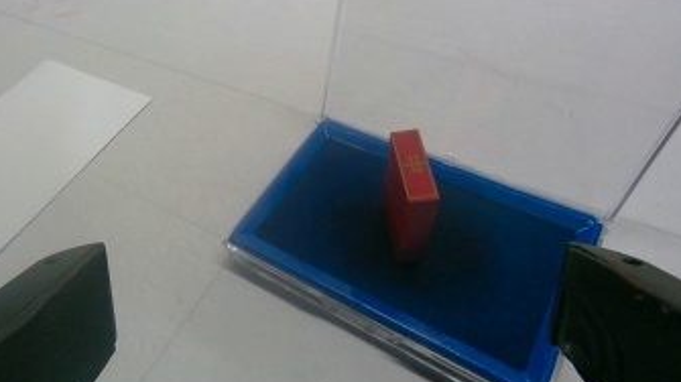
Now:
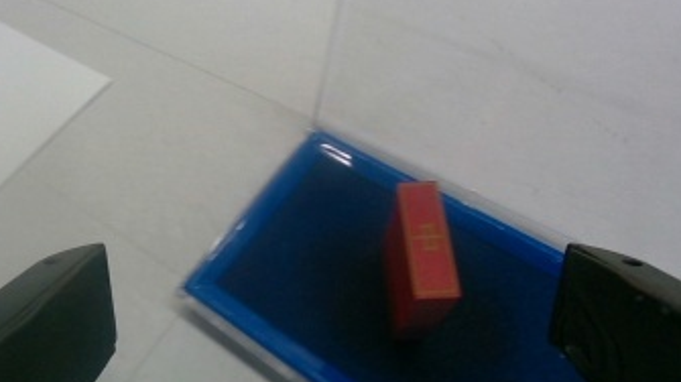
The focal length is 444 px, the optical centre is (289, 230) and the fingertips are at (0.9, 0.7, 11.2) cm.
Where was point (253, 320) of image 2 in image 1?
[287, 258]
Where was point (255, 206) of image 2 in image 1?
[279, 177]
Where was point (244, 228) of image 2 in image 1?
[274, 192]
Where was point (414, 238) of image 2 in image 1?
[404, 166]
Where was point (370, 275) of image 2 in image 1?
[376, 220]
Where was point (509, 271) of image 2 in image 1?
[483, 209]
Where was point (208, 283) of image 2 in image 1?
[248, 234]
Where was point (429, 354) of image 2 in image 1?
[427, 271]
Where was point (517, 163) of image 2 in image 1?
[486, 137]
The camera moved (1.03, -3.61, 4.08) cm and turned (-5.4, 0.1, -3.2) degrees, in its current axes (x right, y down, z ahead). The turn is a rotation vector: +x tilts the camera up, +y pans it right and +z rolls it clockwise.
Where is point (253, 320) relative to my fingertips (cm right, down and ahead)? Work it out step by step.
Same point in image 1: (287, 258)
Lens distortion: small
With the camera's turn undone = (287, 258) rotated by (5.4, -0.1, 3.2) degrees = (286, 216)
Parallax in y = 216 - 320 = -104 px
Pixels from centre = 216 - 230 = -14 px
Depth = (focal length × move down - pixels from centre × move ahead) / parallax = (444 × (-3.61) - (-14) × 4.08) / (-104) = (-1602.84 - (-57.12)) / (-104) = -1545.72 / (-104) = 14.9 cm
Right of the camera = (x - centre x) × depth / focal length = (253 - 289) × 14.9 / 444 = -1.2 cm
Down from the camera = (y - centre y) × depth / focal length = (320 - 230) × 14.9 / 444 = 3.0 cm
From the fingertips = (right, down, depth) - fingertips = (-1.2, 3.0, 14.9) - (0.9, 0.7, 11.2) = (-2.1, 2.3, 3.7) cm
Between the fingers? no
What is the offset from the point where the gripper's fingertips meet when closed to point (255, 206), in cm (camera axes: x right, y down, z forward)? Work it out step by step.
Same point in image 1: (279, 177)
Lens distortion: small
With the camera's turn undone = (279, 177) rotated by (5.4, -0.1, 3.2) degrees = (282, 133)
Parallax in y = 133 - 206 = -73 px
Pixels from centre = 133 - 230 = -97 px
Depth = (focal length × move down - pixels from centre × move ahead) / parallax = (444 × (-3.61) - (-97) × 4.08) / (-73) = (-1602.84 - (-395.76)) / (-73) = -1207.08 / (-73) = 16.5 cm
Right of the camera = (x - centre x) × depth / focal length = (255 - 289) × 16.5 / 444 = -1.3 cm
Down from the camera = (y - centre y) × depth / focal length = (206 - 230) × 16.5 / 444 = -0.9 cm
From the fingertips = (right, down, depth) - fingertips = (-1.3, -0.9, 16.5) - (0.9, 0.7, 11.2) = (-2.2, -1.6, 5.3) cm
Between the fingers? no
